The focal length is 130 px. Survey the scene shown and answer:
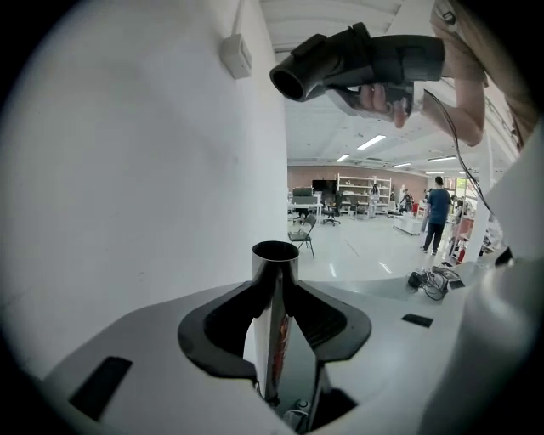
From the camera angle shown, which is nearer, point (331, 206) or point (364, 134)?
point (364, 134)

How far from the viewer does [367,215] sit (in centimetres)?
484.8

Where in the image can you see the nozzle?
[366, 59]

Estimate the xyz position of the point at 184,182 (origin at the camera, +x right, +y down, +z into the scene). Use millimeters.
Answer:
(-105, -44, 134)

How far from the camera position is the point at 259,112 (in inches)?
16.59

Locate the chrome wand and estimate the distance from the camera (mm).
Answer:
[274, 313], 83 mm

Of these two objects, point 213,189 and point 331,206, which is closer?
point 213,189

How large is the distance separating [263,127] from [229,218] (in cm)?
48.2

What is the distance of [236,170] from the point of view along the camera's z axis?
271 millimetres

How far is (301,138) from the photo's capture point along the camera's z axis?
3.43 metres

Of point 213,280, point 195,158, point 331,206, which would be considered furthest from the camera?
point 331,206

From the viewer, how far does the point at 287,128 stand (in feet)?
9.37

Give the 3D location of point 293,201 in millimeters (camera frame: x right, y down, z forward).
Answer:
(641, -512, 3836)

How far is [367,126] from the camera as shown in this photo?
2.27m

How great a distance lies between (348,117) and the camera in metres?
2.10

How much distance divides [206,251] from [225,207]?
9.1 centimetres

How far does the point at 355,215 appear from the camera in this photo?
484.6 cm

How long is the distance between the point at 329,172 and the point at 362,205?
2.00 meters

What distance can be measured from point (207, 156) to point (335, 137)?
4.20 metres
